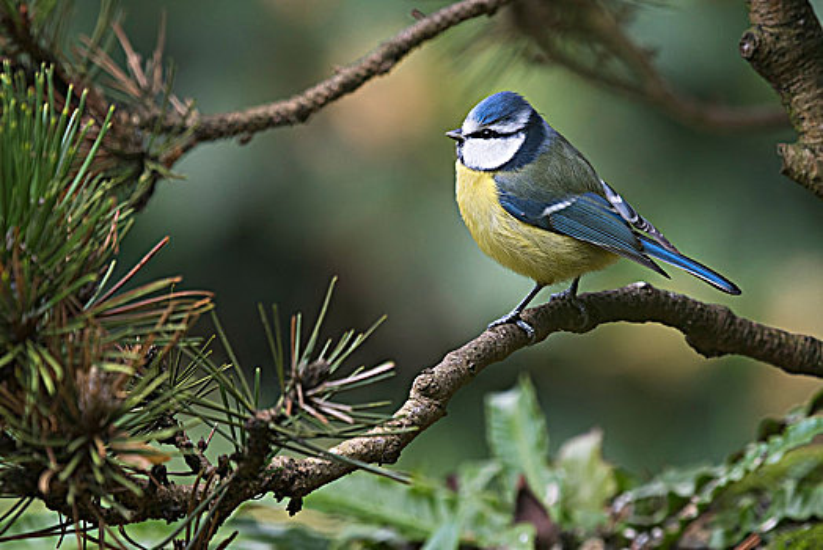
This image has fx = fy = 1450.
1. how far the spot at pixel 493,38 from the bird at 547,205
The vector from the spot at pixel 493,38 to the bird at 547,205 has a length of 3.6 inches.
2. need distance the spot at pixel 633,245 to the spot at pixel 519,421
Straight-line distance, the spot at pixel 633,245 to the spot at pixel 519,421: 3.1 inches.
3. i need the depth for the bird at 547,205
The estimated depth of the bird at 547,205 from the camera is 18.4 inches.
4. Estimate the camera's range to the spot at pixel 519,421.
The picture puts the spot at pixel 519,421 at a depth of 19.6 inches.
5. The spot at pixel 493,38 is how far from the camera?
Looking through the camera, the spot at pixel 493,38 is about 21.0 inches away.
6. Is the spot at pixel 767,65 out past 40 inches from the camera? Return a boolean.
False
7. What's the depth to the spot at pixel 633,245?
The camera depth at the spot at pixel 633,245 is 18.1 inches.
